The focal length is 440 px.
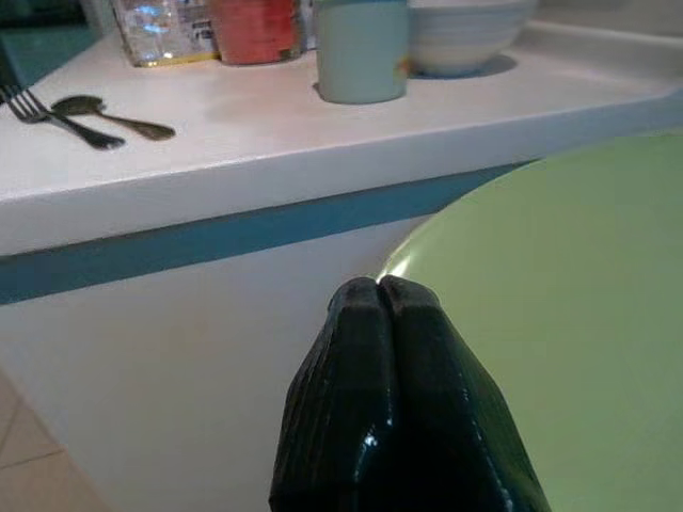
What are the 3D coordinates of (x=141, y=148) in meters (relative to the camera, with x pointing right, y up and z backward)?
(-0.143, 0.075, -0.301)

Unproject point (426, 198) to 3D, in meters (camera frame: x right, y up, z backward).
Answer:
(0.064, 0.045, -0.345)

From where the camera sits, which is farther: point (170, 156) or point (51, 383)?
point (51, 383)

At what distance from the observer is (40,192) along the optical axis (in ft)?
0.810

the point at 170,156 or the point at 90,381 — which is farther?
the point at 90,381

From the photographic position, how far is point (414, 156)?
304mm

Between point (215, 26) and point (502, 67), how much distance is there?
14.03 inches

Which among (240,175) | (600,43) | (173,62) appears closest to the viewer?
(240,175)

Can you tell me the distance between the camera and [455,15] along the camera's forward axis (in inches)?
14.96

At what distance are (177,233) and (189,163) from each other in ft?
0.176

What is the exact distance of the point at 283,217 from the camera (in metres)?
0.315

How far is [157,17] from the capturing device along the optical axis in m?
0.576

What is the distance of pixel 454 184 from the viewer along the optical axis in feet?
1.124

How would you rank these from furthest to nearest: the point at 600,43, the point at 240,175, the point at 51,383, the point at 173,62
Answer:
the point at 173,62, the point at 600,43, the point at 51,383, the point at 240,175

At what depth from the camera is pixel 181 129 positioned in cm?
33.2

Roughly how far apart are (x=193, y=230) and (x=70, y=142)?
0.406 feet

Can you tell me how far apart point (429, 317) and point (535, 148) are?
12.15 inches

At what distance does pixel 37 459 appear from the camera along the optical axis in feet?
3.100

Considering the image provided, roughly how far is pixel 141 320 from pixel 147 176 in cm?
12.6

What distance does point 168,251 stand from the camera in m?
0.304

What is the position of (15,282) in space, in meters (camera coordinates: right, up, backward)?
(-0.218, -0.018, -0.283)

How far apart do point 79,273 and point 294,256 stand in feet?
0.488

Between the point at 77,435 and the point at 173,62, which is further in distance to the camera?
the point at 173,62
